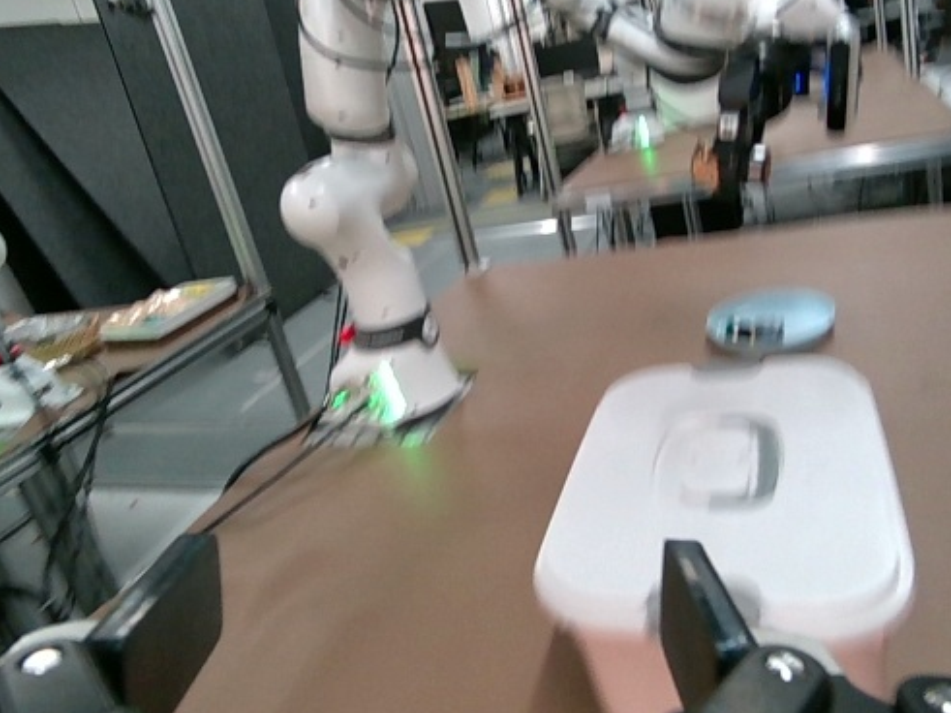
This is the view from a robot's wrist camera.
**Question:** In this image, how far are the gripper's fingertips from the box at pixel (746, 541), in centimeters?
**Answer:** Distance is 32.1 centimeters.

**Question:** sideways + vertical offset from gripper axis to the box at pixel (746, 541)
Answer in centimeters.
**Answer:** It's 15.6 centimeters to the right and 12.0 centimeters down.

